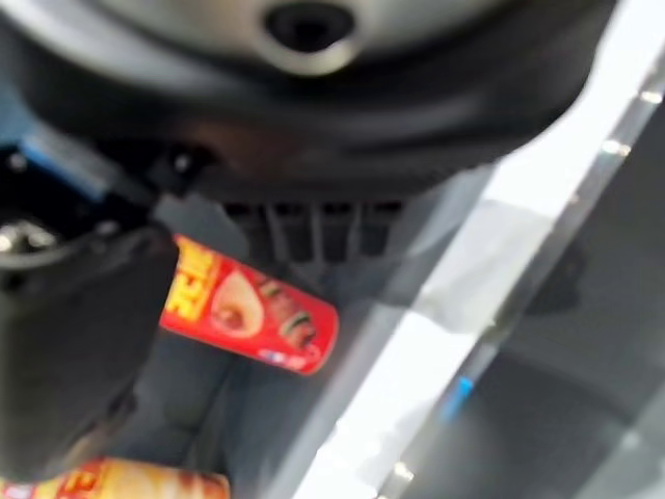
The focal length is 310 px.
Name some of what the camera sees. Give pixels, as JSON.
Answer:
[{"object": "red can", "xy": [255, 312]}]

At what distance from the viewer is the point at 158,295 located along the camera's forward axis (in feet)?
0.31

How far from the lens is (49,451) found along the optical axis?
0.298 feet

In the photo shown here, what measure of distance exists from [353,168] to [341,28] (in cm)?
2.5

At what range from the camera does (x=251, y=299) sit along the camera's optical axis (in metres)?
0.24

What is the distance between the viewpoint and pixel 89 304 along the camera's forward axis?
0.250ft

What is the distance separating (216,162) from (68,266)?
1.62 inches

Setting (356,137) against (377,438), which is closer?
(356,137)

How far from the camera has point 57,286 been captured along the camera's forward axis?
6.9cm

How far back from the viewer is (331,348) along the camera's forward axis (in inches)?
10.54

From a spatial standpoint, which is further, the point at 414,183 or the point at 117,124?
the point at 414,183

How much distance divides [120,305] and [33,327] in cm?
1.8

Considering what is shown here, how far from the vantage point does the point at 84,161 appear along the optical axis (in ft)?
0.24

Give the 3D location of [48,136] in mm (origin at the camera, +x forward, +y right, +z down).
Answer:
(69, -63, -28)

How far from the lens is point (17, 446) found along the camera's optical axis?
83mm

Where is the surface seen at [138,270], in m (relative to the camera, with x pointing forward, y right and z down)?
(0.083, -0.051, 0.003)
